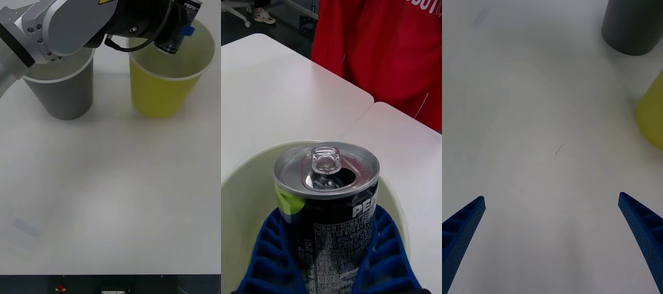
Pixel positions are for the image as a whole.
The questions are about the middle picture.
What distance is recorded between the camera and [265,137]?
0.490 meters

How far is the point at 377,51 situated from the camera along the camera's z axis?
0.550m

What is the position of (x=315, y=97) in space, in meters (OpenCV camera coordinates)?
(-0.050, -0.167, 0.599)

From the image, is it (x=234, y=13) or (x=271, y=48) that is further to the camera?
(x=234, y=13)

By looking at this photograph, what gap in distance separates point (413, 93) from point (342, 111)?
247 millimetres

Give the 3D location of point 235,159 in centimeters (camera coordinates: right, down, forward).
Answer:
(-23.6, 2.9, 44.6)

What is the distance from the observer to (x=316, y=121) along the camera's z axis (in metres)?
0.543

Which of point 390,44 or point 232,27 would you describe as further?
point 232,27

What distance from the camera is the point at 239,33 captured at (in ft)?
6.934

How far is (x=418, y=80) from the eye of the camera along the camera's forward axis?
1.846 feet

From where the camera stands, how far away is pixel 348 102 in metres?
0.603

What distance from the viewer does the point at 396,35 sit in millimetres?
483

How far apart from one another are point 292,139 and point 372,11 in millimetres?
425

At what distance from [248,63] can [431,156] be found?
0.686m

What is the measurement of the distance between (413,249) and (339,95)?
486mm

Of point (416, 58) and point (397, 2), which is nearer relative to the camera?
point (397, 2)

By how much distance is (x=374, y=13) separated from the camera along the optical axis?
49.9 centimetres
